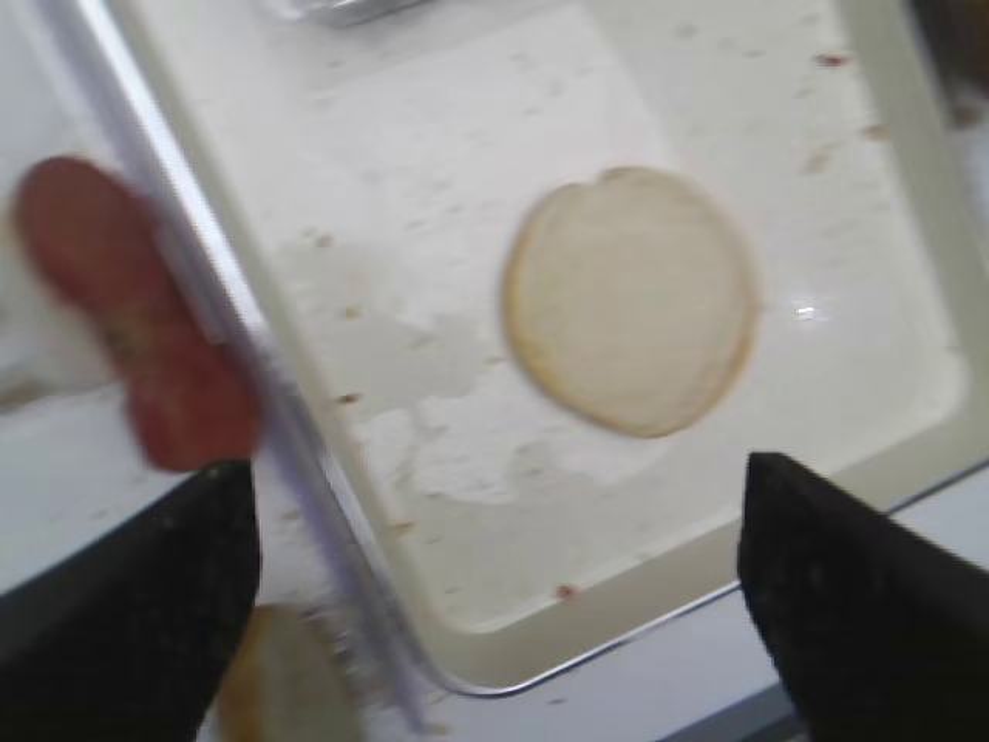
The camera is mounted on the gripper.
Which way should the end effector shift to line up with the tray at [866, 450], left or right?
=> right
How much reach is still needed along the approach axis to get level with the tray at [866, 450]?
=> roughly 15.6 centimeters
